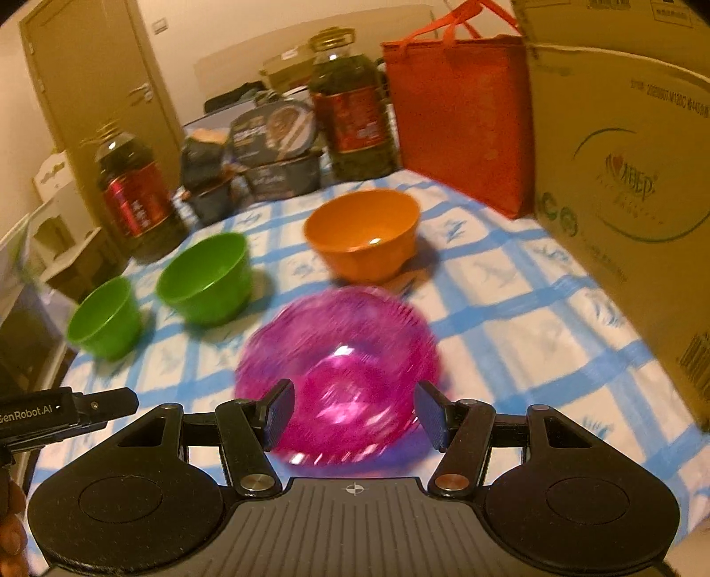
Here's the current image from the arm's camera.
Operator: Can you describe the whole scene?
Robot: A table with a blue and white patterned cloth holds several colorful bowls, with dark-filled bottles, stacked containers, a bag and a big cardboard box around them. A black two-fingered gripper reaches in from the bottom of the view, and a door stands in the background.
Operator: So how far away from us is point (x=105, y=167) in this picture? I need it in cm.
Robot: 51.2 cm.
Operator: Which one is less deep in the scene, the orange bowl at (x=364, y=232) or the blue-checked tablecloth at (x=511, y=319)?
Robot: The blue-checked tablecloth is nearer the lens.
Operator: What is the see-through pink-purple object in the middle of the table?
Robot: A plastic bowl
Operator: Say how much deeper point (x=213, y=193) sits than point (x=256, y=368). I need it in cm.
Robot: Point (x=213, y=193) is farther by 34.8 cm.
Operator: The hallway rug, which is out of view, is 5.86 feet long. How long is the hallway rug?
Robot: The hallway rug is 5.86 feet long.
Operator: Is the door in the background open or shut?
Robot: Shut
